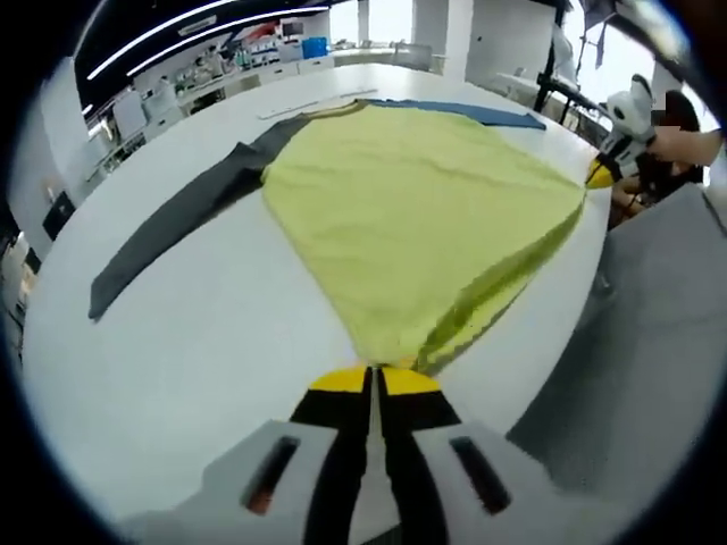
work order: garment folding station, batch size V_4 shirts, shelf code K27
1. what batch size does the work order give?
The batch size is V_4 shirts.
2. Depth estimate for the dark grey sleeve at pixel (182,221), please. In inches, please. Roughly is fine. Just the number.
8
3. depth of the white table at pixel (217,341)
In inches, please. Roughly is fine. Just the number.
5
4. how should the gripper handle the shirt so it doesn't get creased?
hold it by the hem and keep it taut
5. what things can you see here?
a shirt, a white table, grippers, ceiling lights
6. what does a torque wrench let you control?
how tightly a bolt is turned
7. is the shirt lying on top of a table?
yes, it is
